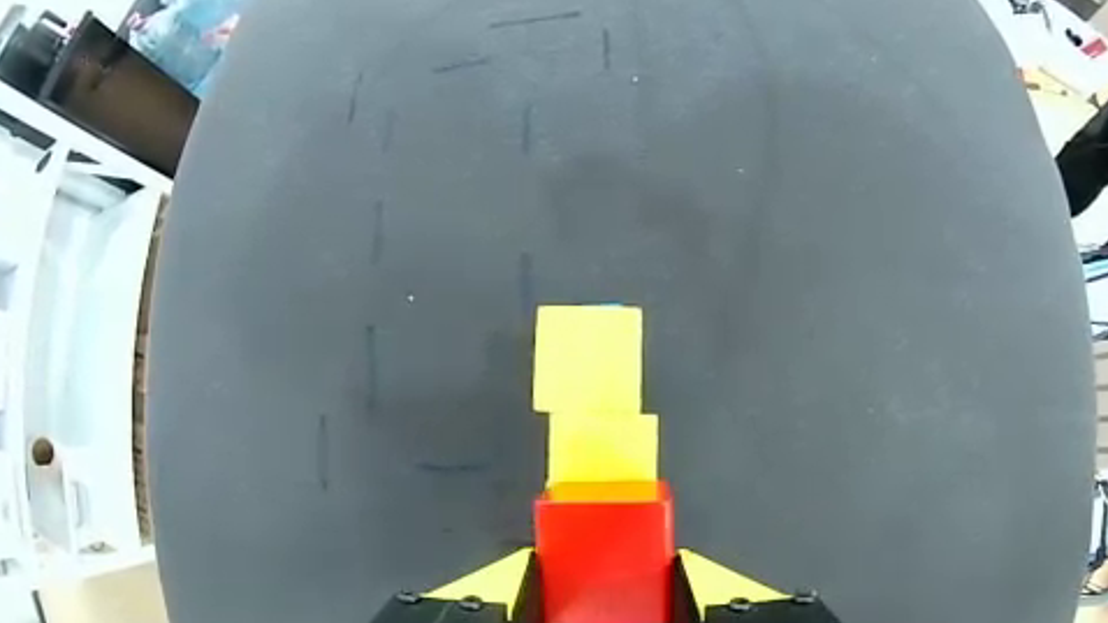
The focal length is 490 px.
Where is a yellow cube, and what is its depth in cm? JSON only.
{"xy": [589, 348], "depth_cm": 13.8}
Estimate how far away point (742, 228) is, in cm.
23.1
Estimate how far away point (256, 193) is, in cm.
24.6
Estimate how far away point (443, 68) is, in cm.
24.8
